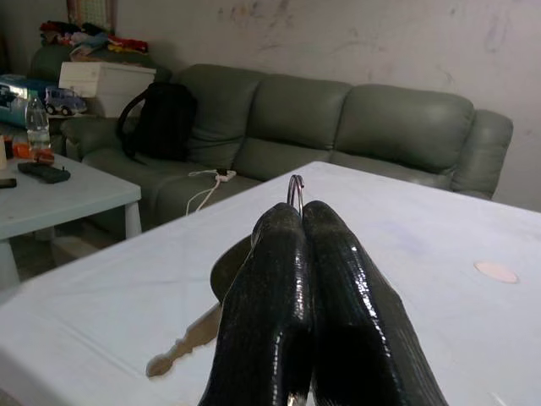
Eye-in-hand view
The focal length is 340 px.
How far into the scene is the point at [40, 139], counting from the camera? Answer: Approximately 140.3 cm.
Between the point at [527, 305] and the point at [40, 139], how far is it? Answer: Approximately 163.0 cm.
What's the distance from my viewpoint to the point at [418, 295]? Answer: Approximately 35.5 cm.
What's the camera depth reading for the point at [103, 389]? Answer: Approximately 20.9 cm.
